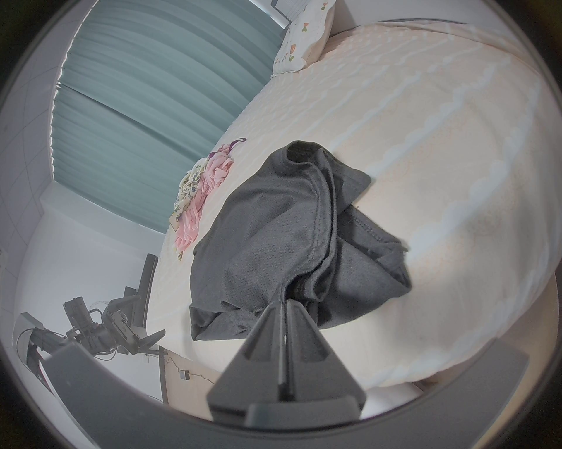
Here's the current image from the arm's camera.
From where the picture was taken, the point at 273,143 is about 30.0 centimeters away.
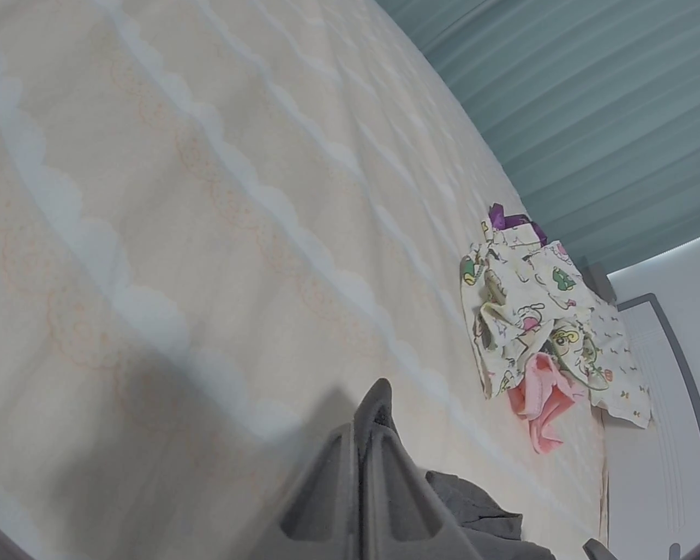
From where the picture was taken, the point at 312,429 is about 10.6 centimeters away.
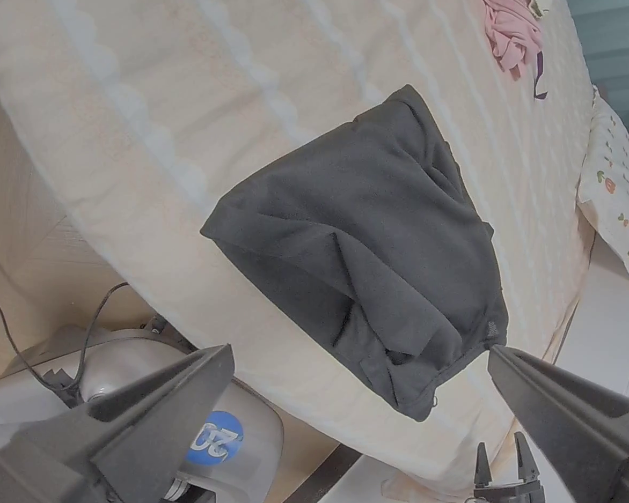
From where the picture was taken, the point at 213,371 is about 9.2 centimeters away.
